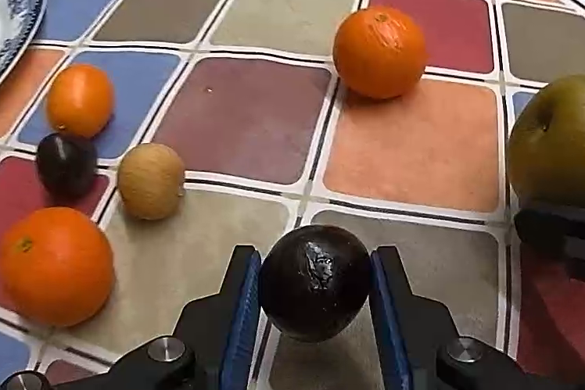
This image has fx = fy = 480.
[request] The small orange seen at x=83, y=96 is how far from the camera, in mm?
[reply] It's 184 millimetres away.
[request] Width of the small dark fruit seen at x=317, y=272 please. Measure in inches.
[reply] About 1.0 inches, judging by the image.
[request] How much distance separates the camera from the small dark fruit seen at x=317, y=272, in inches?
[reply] I'd say 4.1 inches.
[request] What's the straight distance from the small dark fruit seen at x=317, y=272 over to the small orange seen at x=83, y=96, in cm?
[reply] My estimate is 13.4 centimetres.
